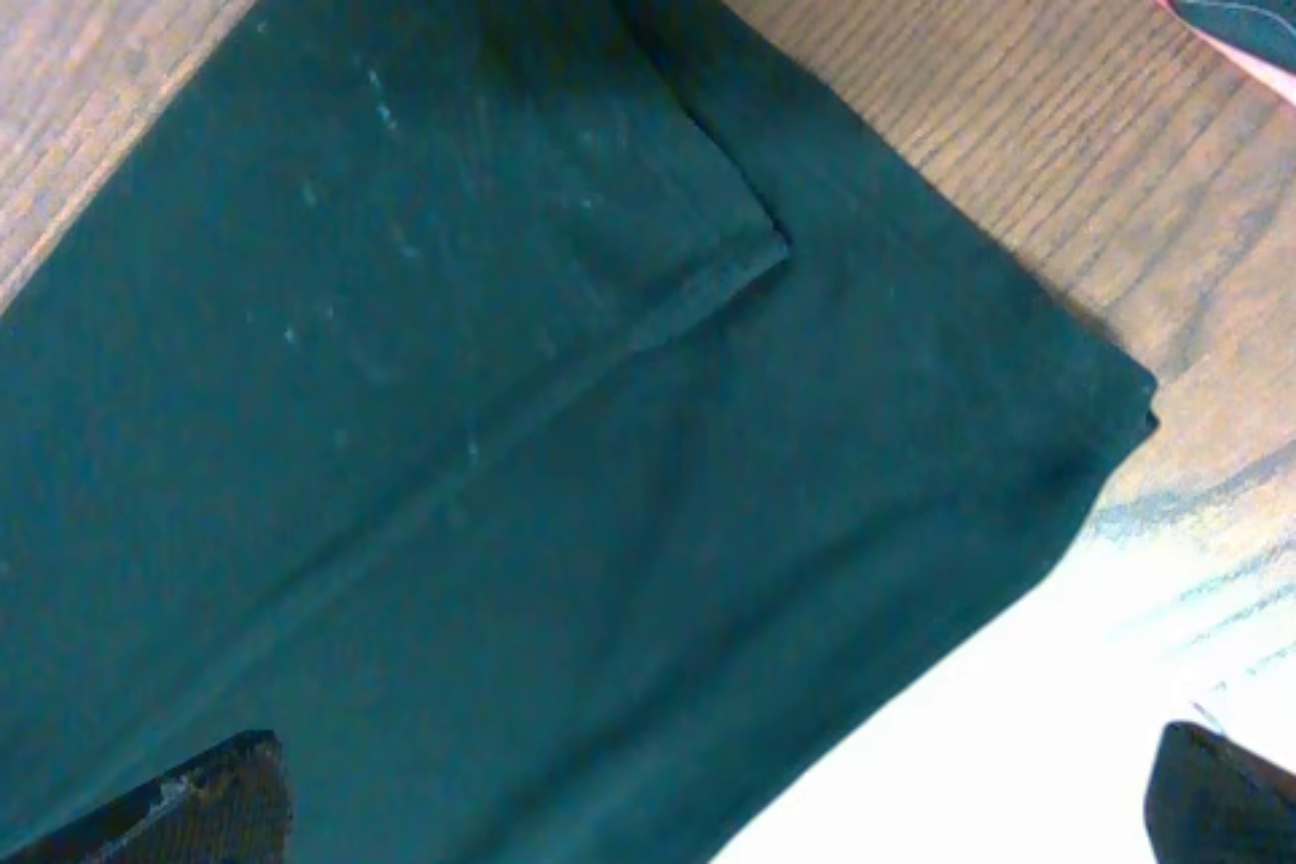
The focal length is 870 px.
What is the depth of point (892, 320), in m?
0.25
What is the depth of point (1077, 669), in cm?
26.0
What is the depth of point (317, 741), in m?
0.30
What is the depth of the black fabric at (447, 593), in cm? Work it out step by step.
Real span ~ 29.1 cm
Edge pixels: (57, 247), (723, 839)
Apparent span = sqrt((723 - 57)**2 + (839 - 247)**2) = 891 px
Distance = focal length * real span / apparent span = 870 * 29.1 / 891 = 28.4 cm
